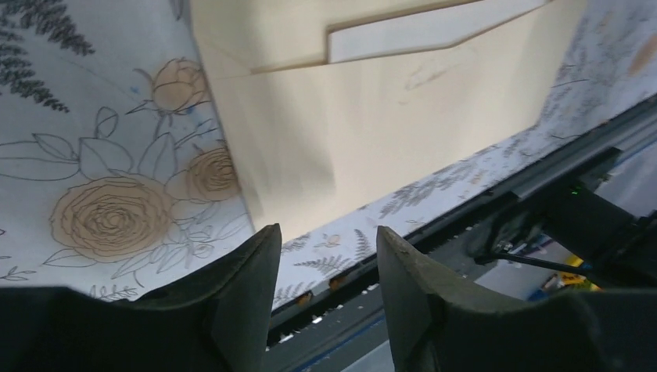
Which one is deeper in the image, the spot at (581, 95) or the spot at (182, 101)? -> the spot at (581, 95)
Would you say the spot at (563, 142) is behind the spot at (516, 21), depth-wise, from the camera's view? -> yes
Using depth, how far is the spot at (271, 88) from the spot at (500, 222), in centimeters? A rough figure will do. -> about 27cm
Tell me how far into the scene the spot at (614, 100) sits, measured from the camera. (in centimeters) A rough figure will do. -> about 31cm
